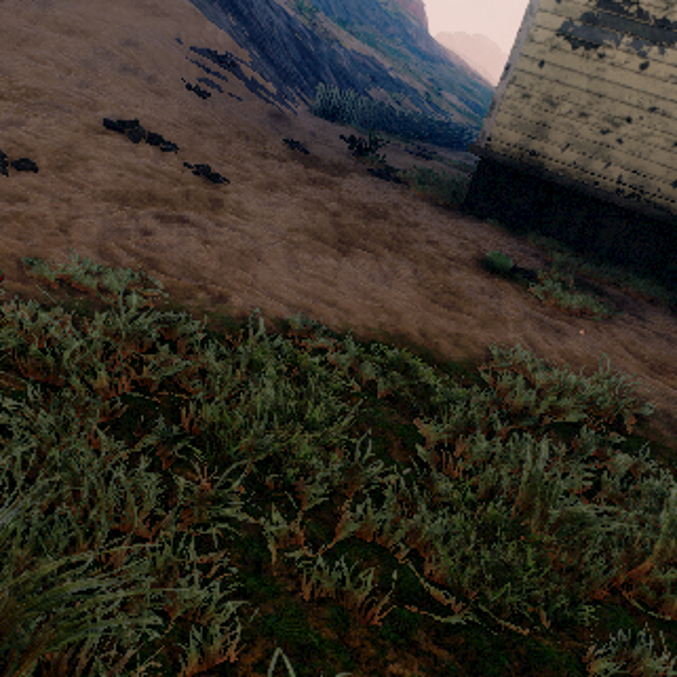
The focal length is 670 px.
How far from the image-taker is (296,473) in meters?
2.25

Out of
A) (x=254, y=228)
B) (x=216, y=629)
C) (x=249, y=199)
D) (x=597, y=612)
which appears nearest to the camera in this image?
(x=216, y=629)

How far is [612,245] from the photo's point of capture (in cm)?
1077

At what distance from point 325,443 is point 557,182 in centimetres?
939

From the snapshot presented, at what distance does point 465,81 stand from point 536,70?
55.1m

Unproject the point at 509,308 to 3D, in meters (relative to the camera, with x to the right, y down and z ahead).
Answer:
(1.51, -0.25, 5.97)

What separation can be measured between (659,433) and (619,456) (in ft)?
3.16

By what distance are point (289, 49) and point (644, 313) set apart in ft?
73.8

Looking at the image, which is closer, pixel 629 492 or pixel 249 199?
pixel 629 492

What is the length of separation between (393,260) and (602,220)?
5.83 m

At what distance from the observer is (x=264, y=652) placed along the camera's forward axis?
1.63 m

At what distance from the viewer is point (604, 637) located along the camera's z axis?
2.14 m

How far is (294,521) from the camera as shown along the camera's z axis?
210cm

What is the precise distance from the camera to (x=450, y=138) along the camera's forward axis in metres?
31.9

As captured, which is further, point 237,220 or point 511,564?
point 237,220

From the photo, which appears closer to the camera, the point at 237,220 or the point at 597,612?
the point at 597,612

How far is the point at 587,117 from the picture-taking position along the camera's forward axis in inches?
412

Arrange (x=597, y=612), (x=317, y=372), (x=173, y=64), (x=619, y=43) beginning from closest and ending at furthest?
(x=597, y=612) → (x=317, y=372) → (x=619, y=43) → (x=173, y=64)

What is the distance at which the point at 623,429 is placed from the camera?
4.09m

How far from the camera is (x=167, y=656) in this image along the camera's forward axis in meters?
1.52

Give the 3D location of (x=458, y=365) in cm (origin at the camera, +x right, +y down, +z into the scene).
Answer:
(75, 18, 416)

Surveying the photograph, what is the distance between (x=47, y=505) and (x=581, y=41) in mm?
10778

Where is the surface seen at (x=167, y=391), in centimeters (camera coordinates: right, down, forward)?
(-68, 21, 269)
